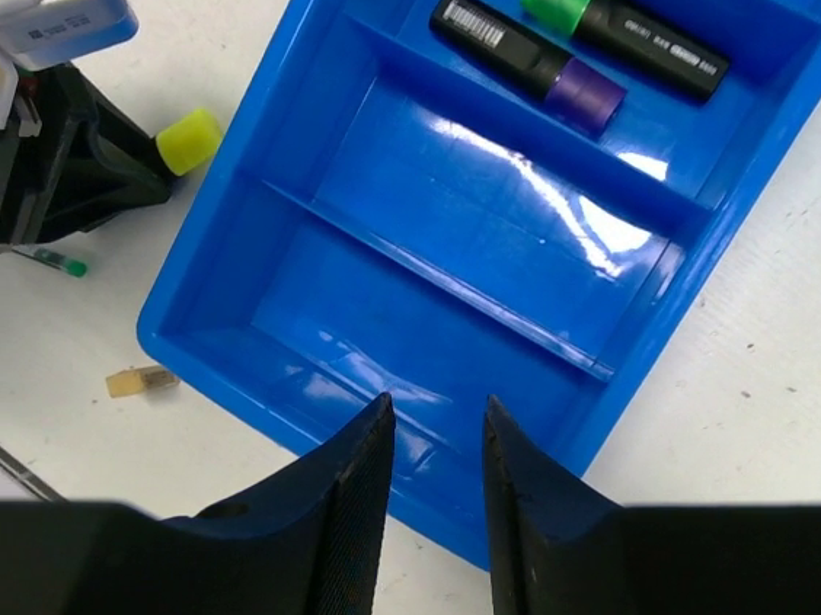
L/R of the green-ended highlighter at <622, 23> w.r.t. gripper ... Right.
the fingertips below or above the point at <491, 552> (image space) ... Above.
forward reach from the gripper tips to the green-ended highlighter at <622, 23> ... 209 mm.
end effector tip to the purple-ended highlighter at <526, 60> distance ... 206 mm.
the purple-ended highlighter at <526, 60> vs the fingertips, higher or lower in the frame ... Higher.
